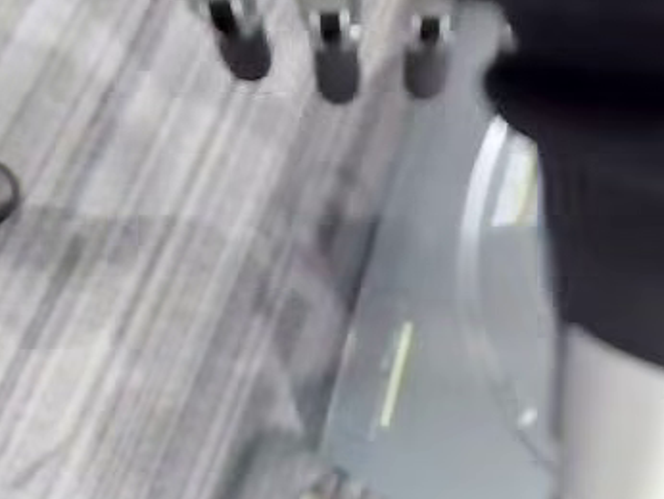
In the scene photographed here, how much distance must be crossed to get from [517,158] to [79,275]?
1.348 feet

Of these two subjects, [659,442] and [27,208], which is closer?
[659,442]

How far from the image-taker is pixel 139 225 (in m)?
0.578

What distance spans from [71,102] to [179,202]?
0.443 ft

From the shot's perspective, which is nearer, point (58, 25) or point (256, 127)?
point (58, 25)

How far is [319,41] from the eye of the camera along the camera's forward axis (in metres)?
0.169

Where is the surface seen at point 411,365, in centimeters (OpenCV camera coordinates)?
(7.1, 10.0, 51.6)

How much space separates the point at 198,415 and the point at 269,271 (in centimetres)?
15.7

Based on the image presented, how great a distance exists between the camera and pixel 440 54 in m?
0.169

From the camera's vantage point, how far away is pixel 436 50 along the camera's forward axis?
0.167m

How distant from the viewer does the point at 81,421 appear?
1.819 ft

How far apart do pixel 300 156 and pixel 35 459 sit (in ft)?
1.240

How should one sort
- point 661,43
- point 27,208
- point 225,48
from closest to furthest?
point 661,43 < point 225,48 < point 27,208

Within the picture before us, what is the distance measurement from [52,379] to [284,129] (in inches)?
13.01

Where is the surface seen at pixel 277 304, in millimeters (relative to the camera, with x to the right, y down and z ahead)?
(-58, 56, 633)

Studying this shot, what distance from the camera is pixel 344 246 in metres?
0.668

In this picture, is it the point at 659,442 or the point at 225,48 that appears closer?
the point at 659,442

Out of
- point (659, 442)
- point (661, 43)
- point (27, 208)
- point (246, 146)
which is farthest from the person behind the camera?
point (246, 146)

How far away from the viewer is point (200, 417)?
0.597 m

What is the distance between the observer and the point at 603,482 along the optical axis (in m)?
0.075

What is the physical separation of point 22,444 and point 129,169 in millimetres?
258

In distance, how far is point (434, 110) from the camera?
0.647 m

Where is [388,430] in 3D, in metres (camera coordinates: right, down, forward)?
(0.050, 0.156, 0.519)
